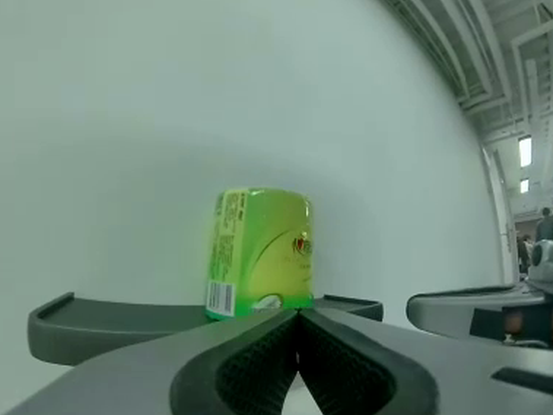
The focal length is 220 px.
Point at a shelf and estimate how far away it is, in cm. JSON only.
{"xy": [113, 326], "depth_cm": 9.0}
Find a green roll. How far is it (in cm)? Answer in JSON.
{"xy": [261, 253], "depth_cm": 15.9}
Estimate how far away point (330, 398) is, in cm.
7.1
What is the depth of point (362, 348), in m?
0.063
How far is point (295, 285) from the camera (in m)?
0.165
